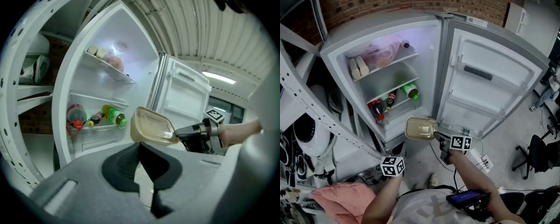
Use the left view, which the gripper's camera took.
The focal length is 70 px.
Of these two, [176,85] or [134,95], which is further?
[134,95]

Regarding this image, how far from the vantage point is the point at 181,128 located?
20.0cm

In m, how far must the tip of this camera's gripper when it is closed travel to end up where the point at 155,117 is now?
0.117

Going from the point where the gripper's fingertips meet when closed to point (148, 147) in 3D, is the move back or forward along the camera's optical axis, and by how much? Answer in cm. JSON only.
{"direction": "back", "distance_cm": 2.7}

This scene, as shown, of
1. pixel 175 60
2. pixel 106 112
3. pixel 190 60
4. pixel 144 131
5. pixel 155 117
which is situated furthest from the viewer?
pixel 190 60

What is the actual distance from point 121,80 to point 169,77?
43.7 cm

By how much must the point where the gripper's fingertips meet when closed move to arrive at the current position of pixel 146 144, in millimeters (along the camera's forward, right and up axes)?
(-15, 1, 2)

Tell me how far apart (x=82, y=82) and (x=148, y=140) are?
628 millimetres

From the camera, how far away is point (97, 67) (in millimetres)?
359

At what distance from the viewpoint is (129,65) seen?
569 mm

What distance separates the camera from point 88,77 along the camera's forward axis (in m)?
0.432

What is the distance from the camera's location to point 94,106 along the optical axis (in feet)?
1.697

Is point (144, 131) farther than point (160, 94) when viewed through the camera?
No

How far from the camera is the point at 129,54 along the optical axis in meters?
0.445

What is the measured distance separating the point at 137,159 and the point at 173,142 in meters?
0.130

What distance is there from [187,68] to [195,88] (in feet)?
0.540

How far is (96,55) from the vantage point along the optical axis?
0.758 ft

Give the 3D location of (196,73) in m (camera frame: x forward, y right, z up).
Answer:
(0.386, 0.445, 0.301)

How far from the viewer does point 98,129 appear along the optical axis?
0.353 metres

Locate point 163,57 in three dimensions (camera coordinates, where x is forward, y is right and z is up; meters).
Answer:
(0.413, 0.173, 0.410)

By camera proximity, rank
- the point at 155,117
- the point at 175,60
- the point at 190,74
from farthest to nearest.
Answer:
the point at 175,60, the point at 190,74, the point at 155,117

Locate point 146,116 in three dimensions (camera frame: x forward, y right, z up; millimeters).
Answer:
(194, 19, -15)

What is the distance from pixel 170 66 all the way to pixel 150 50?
0.580 ft

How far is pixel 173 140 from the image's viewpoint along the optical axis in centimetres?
18.0

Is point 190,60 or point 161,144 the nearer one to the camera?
point 161,144

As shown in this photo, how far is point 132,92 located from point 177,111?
37.0cm

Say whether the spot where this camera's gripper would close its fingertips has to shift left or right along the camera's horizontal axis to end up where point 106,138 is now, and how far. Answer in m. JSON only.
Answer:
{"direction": "left", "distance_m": 0.239}
